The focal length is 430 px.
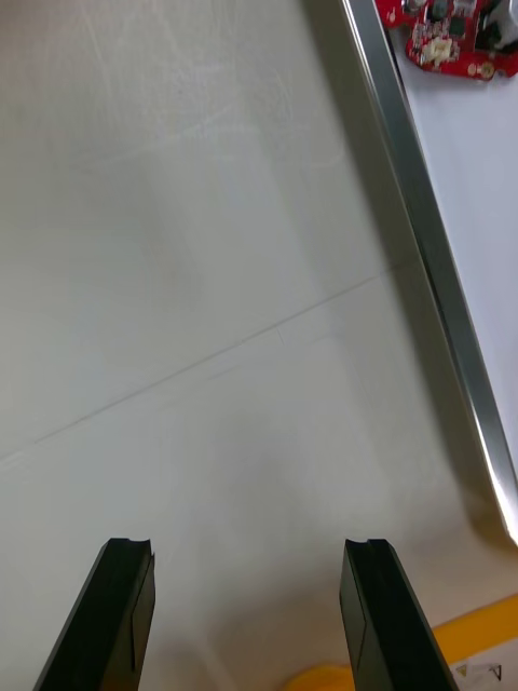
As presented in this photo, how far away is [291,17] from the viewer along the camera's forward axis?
176 millimetres

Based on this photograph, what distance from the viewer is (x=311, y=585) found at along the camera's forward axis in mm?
222

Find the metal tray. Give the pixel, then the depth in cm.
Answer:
(432,258), 18.5 cm

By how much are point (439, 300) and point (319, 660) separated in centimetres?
20.4

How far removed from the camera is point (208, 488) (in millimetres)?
210

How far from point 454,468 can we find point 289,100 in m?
0.190

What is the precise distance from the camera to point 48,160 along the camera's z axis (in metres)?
0.181

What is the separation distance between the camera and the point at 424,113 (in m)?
0.183

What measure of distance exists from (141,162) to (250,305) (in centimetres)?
7.7

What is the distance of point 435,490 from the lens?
0.216m

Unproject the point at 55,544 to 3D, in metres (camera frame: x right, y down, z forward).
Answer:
(-0.099, 0.102, 0.215)

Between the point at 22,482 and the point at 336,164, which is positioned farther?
the point at 22,482

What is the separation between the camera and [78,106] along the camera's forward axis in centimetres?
17.7

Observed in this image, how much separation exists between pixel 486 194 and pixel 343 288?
76 mm

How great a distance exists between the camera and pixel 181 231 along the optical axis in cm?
18.8

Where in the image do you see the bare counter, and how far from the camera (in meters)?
(193, 269), 0.191 meters

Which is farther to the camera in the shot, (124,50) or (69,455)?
(69,455)

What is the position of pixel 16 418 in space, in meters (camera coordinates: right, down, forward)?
(-0.112, 0.035, 0.203)

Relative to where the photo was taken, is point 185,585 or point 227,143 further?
point 185,585
